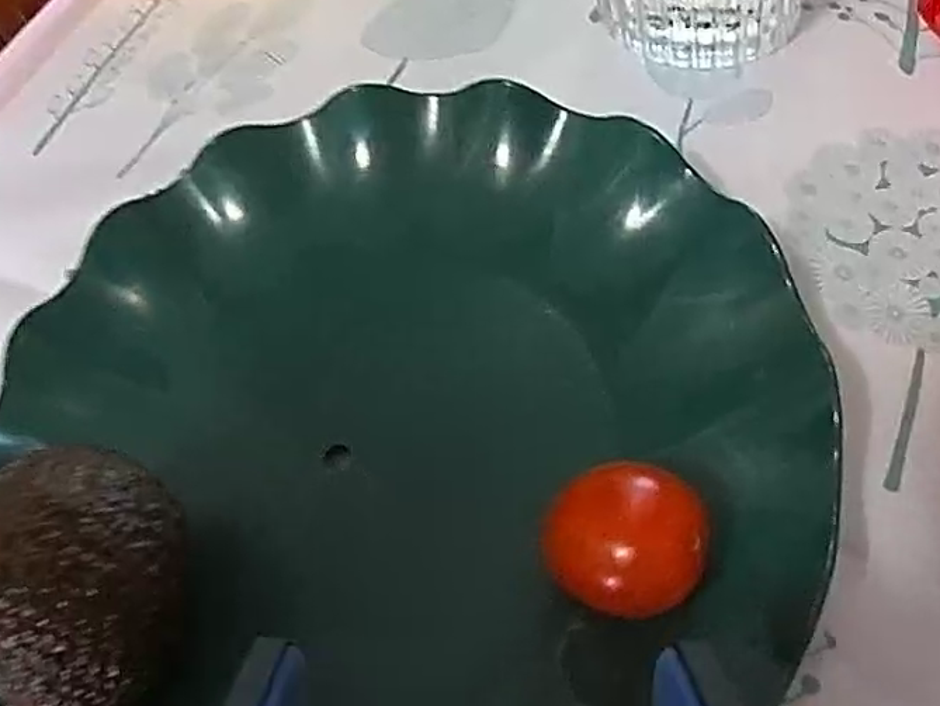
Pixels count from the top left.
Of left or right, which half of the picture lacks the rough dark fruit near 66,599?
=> Right
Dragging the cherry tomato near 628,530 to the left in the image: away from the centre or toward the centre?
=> Toward the centre
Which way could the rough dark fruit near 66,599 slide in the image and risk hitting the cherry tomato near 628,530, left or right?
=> Right
